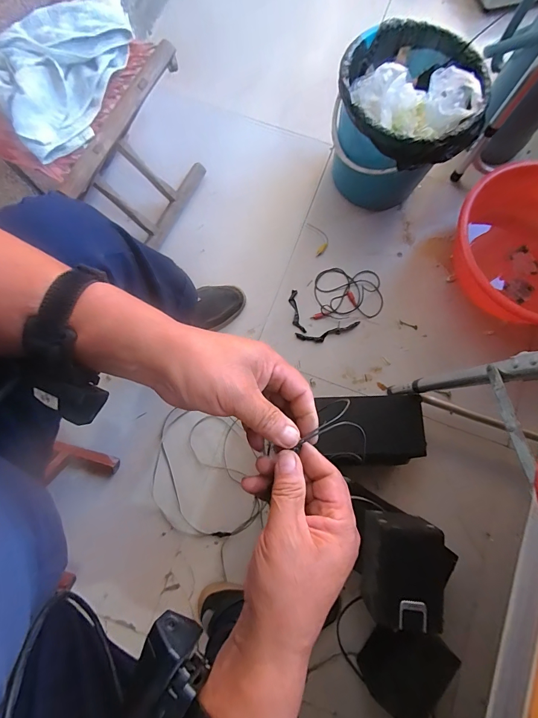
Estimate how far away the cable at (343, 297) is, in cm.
80.4
